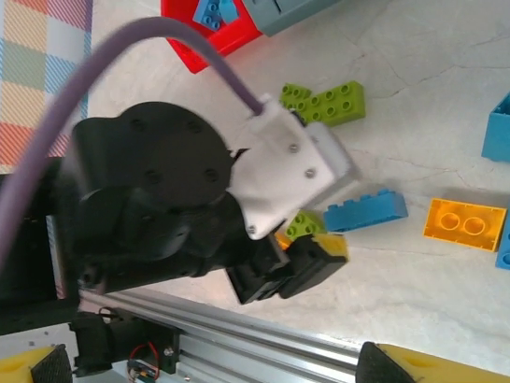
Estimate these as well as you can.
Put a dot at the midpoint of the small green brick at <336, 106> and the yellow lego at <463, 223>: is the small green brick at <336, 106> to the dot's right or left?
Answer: left
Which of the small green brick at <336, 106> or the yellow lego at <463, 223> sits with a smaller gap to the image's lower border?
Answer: the yellow lego
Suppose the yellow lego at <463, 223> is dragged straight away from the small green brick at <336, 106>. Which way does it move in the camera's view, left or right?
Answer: right
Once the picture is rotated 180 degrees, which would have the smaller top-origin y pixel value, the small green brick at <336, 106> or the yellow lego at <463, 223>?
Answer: the yellow lego
